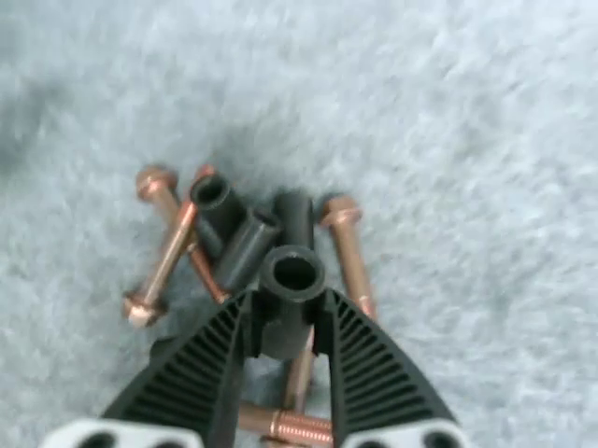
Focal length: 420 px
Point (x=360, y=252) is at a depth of 184 mm.
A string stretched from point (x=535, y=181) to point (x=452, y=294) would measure 66 mm.
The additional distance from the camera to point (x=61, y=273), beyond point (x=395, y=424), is 121 mm.
